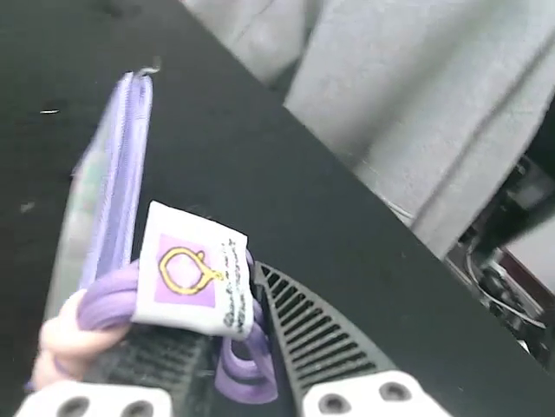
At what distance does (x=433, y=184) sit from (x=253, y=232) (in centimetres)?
41.8

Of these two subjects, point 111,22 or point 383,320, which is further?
point 111,22

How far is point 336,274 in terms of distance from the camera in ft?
1.239

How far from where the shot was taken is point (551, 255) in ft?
5.740

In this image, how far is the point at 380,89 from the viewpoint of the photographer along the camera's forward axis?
2.123 feet

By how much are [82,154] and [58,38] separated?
0.163 metres

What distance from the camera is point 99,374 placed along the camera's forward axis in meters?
0.081

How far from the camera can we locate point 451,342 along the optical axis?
38.3 cm

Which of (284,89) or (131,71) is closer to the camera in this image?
(131,71)

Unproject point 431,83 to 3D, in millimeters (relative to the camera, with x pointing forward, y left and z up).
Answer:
(601, -242, 185)

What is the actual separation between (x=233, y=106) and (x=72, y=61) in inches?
6.86

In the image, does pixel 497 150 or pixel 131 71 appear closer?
pixel 131 71

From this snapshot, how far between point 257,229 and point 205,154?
3.91 inches

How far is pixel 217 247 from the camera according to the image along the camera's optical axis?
0.108 m

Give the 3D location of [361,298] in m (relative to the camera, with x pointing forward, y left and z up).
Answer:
(0.373, -0.084, -0.088)

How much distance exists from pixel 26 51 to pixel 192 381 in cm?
43.0

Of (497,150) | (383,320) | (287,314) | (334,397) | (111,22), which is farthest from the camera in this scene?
(497,150)

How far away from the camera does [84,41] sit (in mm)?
435

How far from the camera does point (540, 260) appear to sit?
1.791 meters

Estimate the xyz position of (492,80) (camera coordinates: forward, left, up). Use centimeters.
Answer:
(53.6, -29.9, 17.0)

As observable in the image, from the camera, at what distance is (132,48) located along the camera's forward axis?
1.506ft

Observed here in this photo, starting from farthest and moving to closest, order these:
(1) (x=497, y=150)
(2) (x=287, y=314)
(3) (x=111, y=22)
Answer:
(1) (x=497, y=150) → (3) (x=111, y=22) → (2) (x=287, y=314)

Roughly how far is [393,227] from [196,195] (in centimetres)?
22.5
